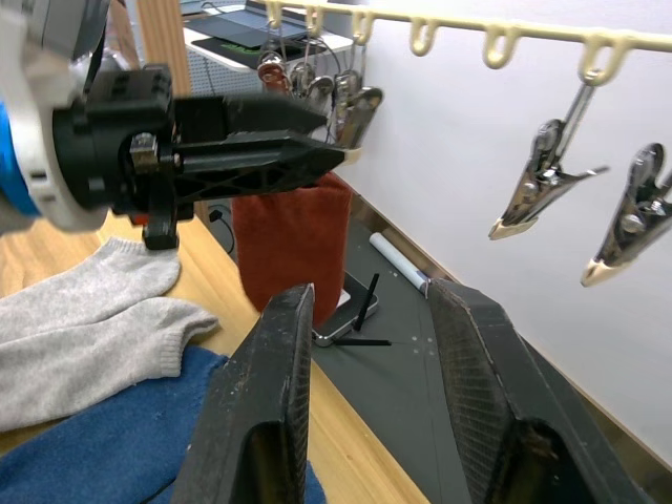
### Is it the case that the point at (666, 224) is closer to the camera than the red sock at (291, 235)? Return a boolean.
True

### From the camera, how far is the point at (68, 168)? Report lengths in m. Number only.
0.154

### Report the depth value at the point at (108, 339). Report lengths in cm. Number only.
32.5

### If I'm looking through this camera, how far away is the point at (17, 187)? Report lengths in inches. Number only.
6.1

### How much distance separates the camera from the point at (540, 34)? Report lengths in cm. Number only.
14.0

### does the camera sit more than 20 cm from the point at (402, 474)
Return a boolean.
True

